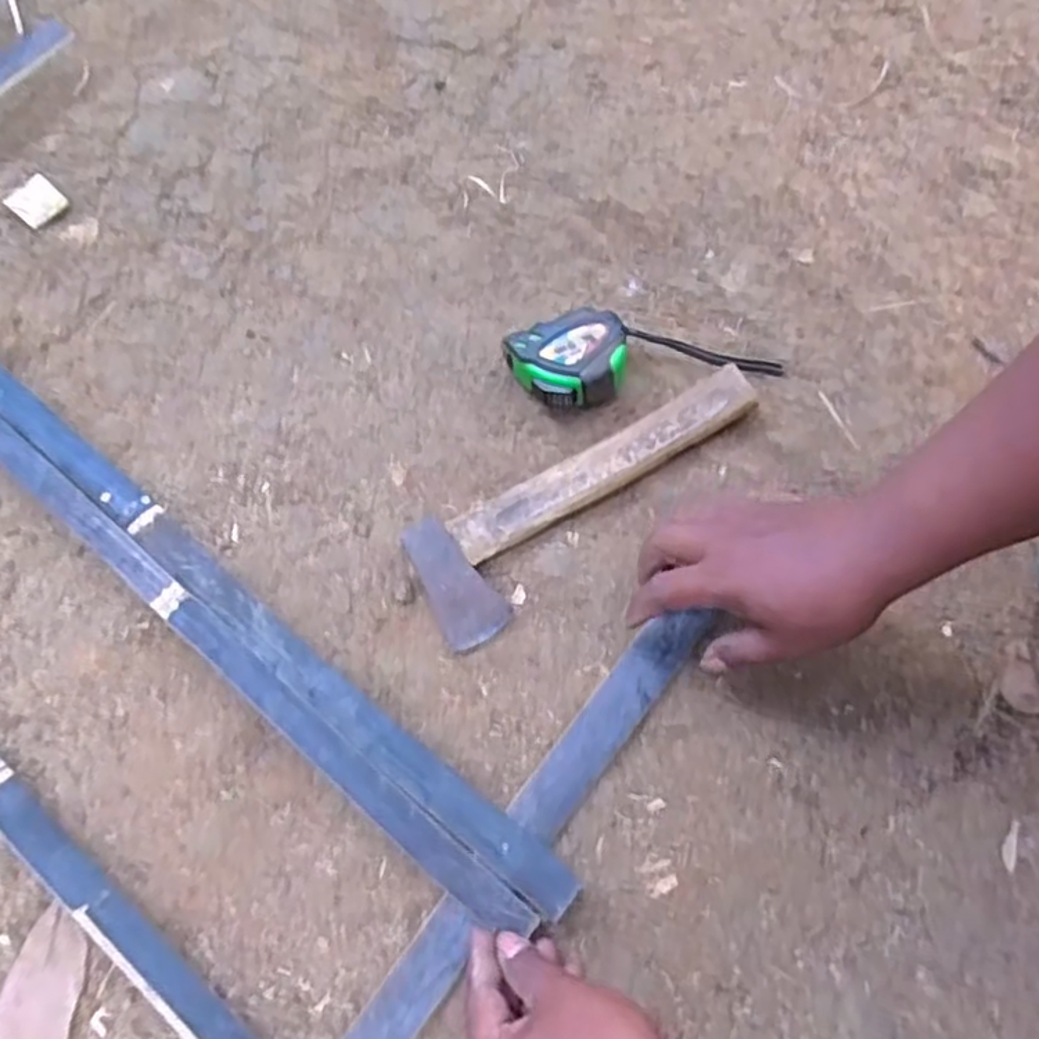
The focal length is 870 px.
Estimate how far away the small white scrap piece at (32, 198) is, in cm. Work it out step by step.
Opposite edges: (18, 187), (52, 221)
True span ~ 3.9 cm
Span in the image = sqrt((52 - 18)**2 + (221 - 187)**2) = 48 px
Distance = focal length * true span / span in the image = 870 * 3.9 / 48 = 70.7 cm
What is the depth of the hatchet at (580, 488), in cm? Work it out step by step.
Opposite edges: (415, 572), (756, 401)
True span ~ 26.6 cm
Span in the image = sqrt((756 - 415)**2 + (572 - 401)**2) = 381 px
Distance = focal length * true span / span in the image = 870 * 26.6 / 381 = 60.7 cm
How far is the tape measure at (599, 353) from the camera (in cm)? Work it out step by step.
Opposite edges: (542, 402), (780, 363)
True span ~ 17.6 cm
Span in the image = sqrt((780 - 542)**2 + (402 - 363)**2) = 241 px
Distance = focal length * true span / span in the image = 870 * 17.6 / 241 = 63.5 cm
